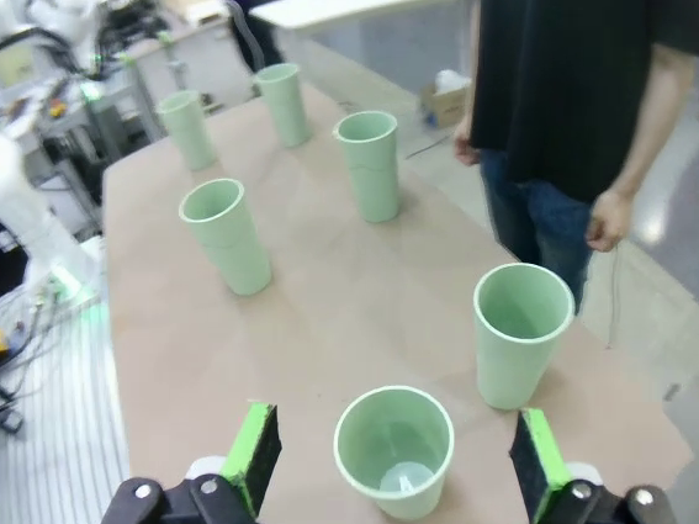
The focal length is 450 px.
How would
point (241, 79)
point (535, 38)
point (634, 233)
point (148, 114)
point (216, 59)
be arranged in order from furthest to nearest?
point (216, 59) → point (241, 79) → point (148, 114) → point (634, 233) → point (535, 38)

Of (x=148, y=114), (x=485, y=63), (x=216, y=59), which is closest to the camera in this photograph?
(x=485, y=63)

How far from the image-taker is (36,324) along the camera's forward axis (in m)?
0.889

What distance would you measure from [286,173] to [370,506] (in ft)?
2.098

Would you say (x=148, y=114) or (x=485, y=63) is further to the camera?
(x=148, y=114)

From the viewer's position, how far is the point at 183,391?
0.555 metres

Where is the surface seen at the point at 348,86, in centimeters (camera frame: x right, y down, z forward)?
(-1.8, -141.5, 336.9)

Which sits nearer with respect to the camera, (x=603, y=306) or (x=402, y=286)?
(x=402, y=286)

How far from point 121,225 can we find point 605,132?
3.113 feet

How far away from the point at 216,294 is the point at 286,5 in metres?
2.013

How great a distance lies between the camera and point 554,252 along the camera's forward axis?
0.865m

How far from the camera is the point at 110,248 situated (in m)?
0.814

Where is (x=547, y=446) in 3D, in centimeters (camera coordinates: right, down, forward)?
(5.1, 4.8, 9.9)

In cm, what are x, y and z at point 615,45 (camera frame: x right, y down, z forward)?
(38.3, -32.1, 50.3)

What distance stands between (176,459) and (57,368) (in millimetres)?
540

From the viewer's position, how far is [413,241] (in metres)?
0.671

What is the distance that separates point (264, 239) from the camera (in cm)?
73.6

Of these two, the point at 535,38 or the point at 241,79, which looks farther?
the point at 241,79

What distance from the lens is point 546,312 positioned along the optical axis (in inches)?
15.48

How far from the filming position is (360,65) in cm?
360.6

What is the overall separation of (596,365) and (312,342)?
0.366m

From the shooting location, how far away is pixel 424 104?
2644 mm

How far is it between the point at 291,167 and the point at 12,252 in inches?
82.41
